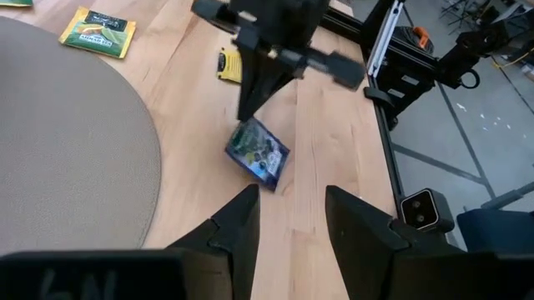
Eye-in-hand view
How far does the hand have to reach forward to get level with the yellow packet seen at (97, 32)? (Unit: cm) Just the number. 25.8
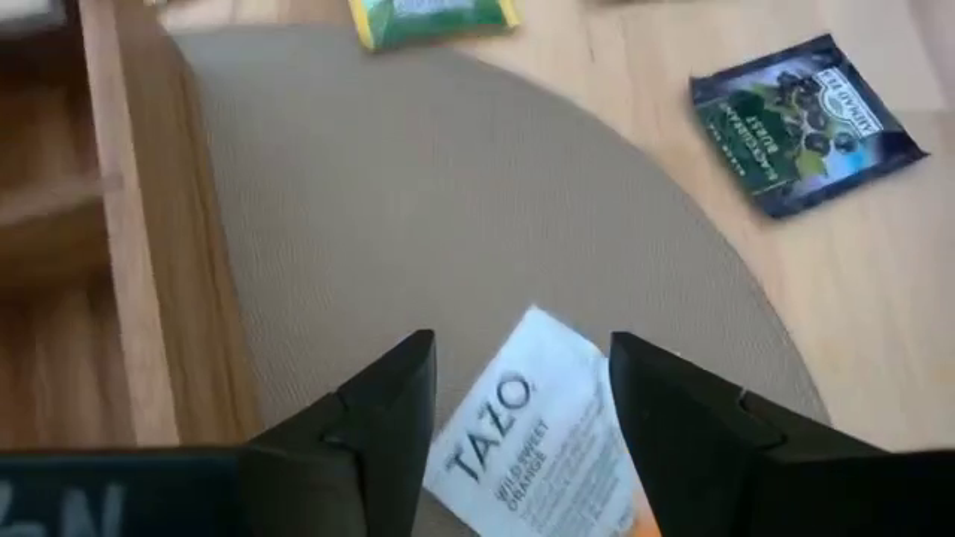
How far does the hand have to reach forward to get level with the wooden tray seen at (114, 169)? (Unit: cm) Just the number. 2.0
